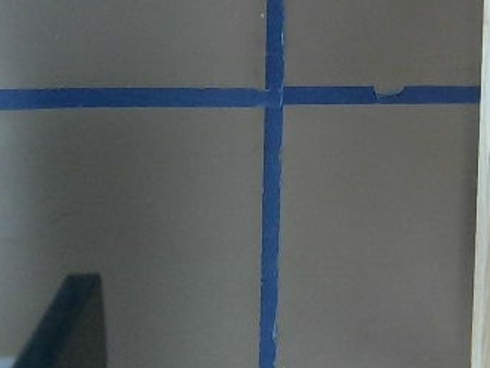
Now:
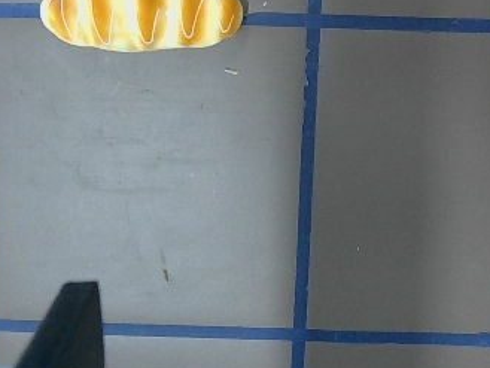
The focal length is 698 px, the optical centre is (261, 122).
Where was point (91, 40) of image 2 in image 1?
out of view
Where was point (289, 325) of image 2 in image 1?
out of view
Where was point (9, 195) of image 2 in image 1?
out of view
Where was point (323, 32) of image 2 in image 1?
out of view
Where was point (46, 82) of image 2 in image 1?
out of view
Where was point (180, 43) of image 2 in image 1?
out of view
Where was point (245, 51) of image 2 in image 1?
out of view
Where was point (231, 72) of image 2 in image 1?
out of view
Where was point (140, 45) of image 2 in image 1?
out of view
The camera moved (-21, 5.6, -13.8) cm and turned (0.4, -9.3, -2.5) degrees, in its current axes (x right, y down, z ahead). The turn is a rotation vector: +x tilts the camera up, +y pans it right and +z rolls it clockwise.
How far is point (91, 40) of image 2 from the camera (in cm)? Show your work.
In image 1: out of view, so can't triangulate
Depth by eye ≈ 46.4 cm
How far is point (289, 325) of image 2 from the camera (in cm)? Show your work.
In image 1: out of view, so can't triangulate
Depth by eye ≈ 53.0 cm
